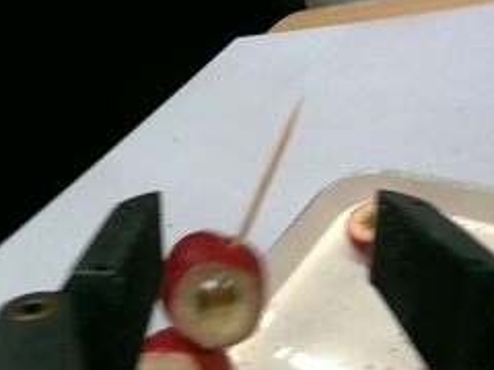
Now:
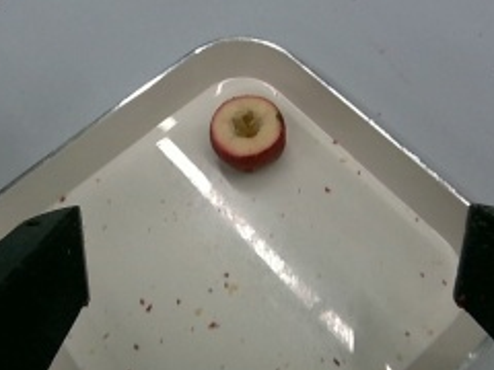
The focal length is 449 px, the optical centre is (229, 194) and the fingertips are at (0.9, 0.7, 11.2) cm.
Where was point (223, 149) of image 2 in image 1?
[359, 240]
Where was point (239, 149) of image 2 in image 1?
[370, 236]
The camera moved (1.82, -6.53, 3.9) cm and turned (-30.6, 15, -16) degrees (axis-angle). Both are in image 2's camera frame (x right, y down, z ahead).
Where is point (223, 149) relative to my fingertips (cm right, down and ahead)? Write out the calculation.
Same point in image 1: (359, 240)
Lens distortion: small
Corrected for the turn = (359, 240) rotated by (30.6, -15, 16) degrees = (259, 12)
Parallax in y = 12 − 149 = -137 px
Pixels from centre = 12 − 194 = -182 px
Depth = (focal length × move down − pixels from centre × move ahead) ÷ parallax = (449 × (-6.53) − (-182) × 3.9) ÷ (-137) = (-2931.97 − (-709.8)) ÷ (-137) = -2222.17 ÷ (-137) = 16.2 cm
Right of the camera = (x − centre x) × depth ÷ focal length = (223 − 229) × 16.2 ÷ 449 = -0.2 cm
Down from the camera = (y − centre y) × depth ÷ focal length = (149 − 194) × 16.2 ÷ 449 = -1.6 cm
From the fingertips = (right, down, depth) − fingertips = (-0.2, -1.6, 16.2) − (0.9, 0.7, 11.2) = (-1.1, -2.3, 5.0) cm
If I closed now, would that point be between the fingertips? no
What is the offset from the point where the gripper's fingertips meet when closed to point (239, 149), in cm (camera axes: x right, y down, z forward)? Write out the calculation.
Same point in image 1: (370, 236)
Lens distortion: small
Corrected for the turn = (370, 236) rotated by (30.6, -15, 16) degrees = (271, 12)
Parallax in y = 12 − 149 = -137 px
Pixels from centre = 12 − 194 = -182 px
Depth = (focal length × move down − pixels from centre × move ahead) ÷ parallax = (449 × (-6.53) − (-182) × 3.9) ÷ (-137) = (-2931.97 − (-709.8)) ÷ (-137) = -2222.17 ÷ (-137) = 16.2 cm
Right of the camera = (x − centre x) × depth ÷ focal length = (239 − 229) × 16.2 ÷ 449 = 0.4 cm
Down from the camera = (y − centre y) × depth ÷ focal length = (149 − 194) × 16.2 ÷ 449 = -1.6 cm
From the fingertips = (right, down, depth) − fingertips = (0.4, -1.6, 16.2) − (0.9, 0.7, 11.2) = (-0.5, -2.3, 5.0) cm
If I closed now, would that point be between the fingertips? no
